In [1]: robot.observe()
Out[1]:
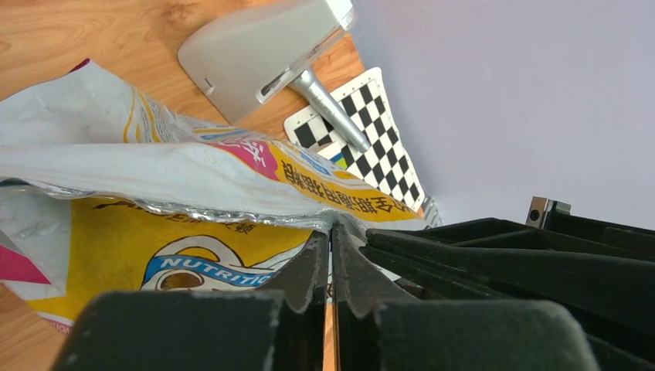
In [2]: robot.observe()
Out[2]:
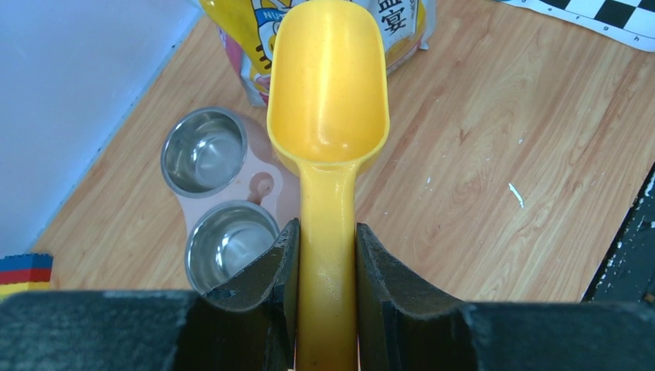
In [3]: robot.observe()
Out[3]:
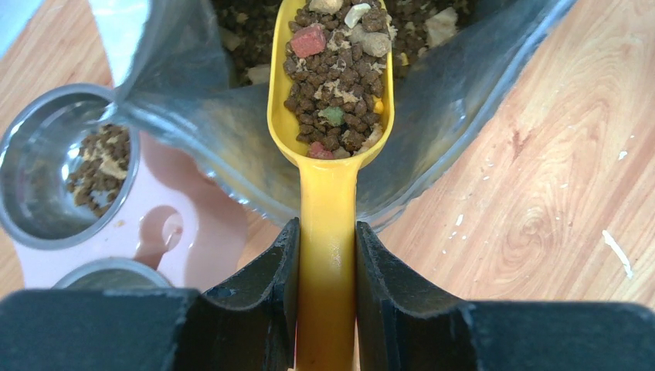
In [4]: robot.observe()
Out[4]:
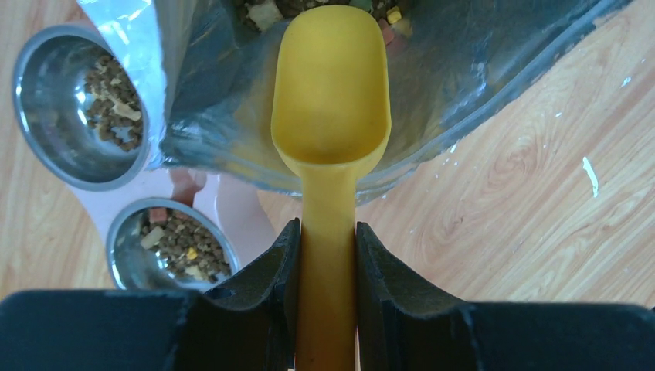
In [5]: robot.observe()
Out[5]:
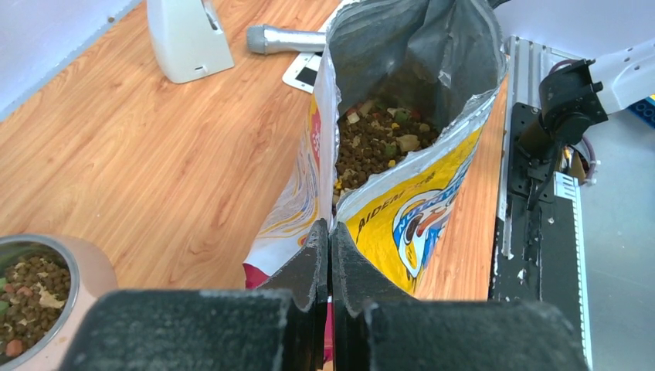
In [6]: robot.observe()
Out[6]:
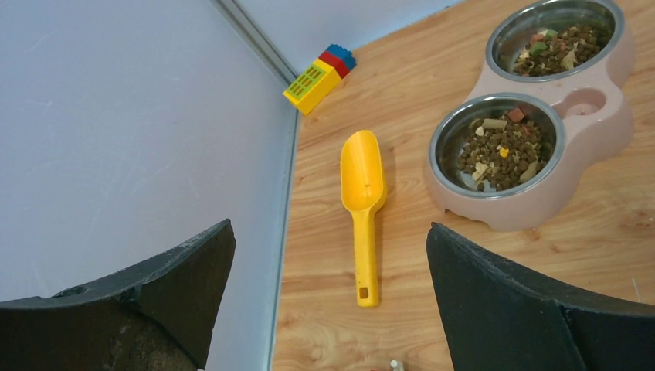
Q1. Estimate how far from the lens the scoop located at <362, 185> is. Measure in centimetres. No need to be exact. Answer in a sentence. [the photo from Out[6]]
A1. I'd estimate 43 centimeters.

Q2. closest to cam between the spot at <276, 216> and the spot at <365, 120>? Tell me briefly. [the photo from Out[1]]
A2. The spot at <276, 216>, it seems.

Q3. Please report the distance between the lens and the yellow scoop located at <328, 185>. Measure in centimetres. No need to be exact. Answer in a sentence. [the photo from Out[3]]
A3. I'd say 13 centimeters.

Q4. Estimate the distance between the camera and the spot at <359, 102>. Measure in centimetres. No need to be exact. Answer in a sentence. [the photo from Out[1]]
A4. It's about 67 centimeters away.

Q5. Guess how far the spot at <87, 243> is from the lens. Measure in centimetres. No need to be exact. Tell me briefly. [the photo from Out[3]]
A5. Roughly 24 centimeters from the viewpoint.

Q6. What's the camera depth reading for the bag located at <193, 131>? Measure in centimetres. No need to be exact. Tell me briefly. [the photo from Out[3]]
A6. Approximately 13 centimeters.

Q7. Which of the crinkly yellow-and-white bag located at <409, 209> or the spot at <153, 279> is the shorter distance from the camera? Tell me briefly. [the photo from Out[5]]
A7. Going with the crinkly yellow-and-white bag located at <409, 209>.

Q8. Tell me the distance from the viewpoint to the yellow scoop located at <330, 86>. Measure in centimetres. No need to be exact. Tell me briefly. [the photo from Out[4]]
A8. Maybe 14 centimeters.

